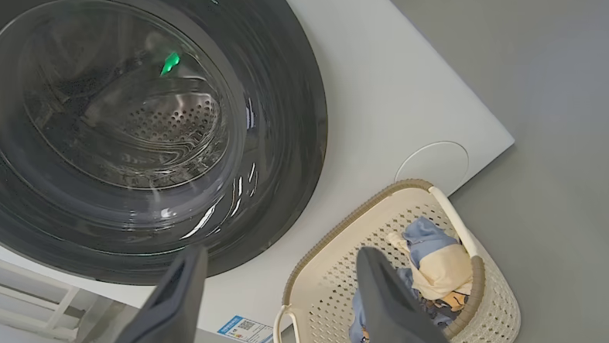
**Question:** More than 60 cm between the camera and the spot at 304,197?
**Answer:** no

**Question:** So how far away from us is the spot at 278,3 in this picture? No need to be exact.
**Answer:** approx. 36 cm

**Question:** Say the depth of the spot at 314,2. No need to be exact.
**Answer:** approx. 40 cm

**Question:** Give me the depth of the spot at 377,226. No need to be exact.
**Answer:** approx. 56 cm

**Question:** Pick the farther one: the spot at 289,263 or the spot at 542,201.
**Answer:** the spot at 289,263

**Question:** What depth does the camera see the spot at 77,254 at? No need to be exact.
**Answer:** approx. 50 cm

